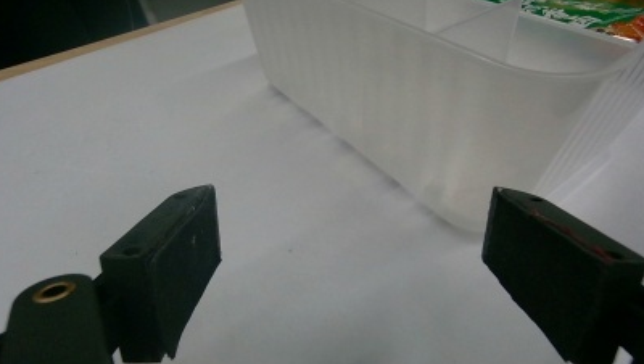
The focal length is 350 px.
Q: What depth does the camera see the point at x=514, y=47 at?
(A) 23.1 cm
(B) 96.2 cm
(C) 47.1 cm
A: A
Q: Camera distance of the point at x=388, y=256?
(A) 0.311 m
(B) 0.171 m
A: B
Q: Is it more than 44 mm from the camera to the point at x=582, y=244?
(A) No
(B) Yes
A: B
